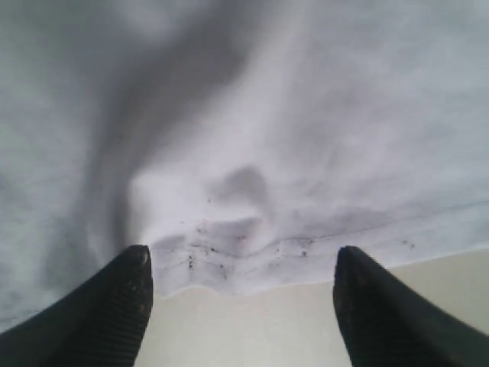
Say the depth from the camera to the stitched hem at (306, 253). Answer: 0.154 m
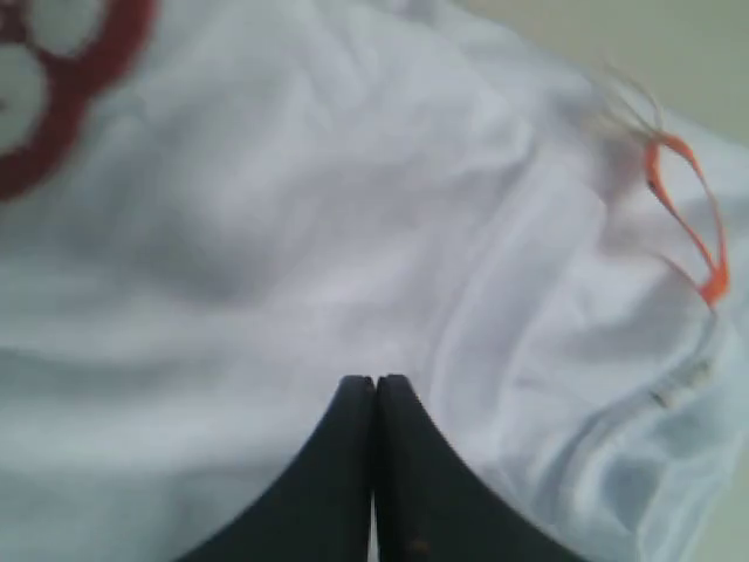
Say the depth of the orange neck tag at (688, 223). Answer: 0.192 m
